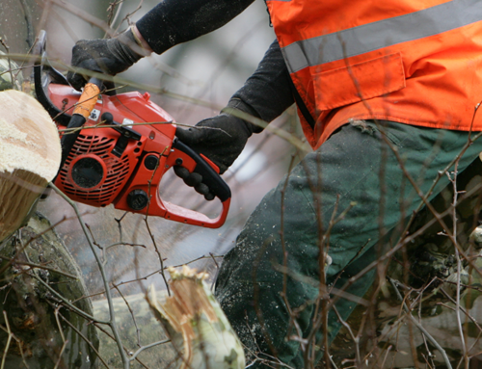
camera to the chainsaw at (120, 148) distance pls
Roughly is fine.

approximately 48 in

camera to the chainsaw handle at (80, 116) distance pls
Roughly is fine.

approximately 45 in

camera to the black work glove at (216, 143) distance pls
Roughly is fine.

approximately 51 in

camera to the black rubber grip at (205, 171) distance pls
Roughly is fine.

approximately 52 in

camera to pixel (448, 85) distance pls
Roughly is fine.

approximately 38 in

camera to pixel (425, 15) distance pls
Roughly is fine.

approximately 38 in

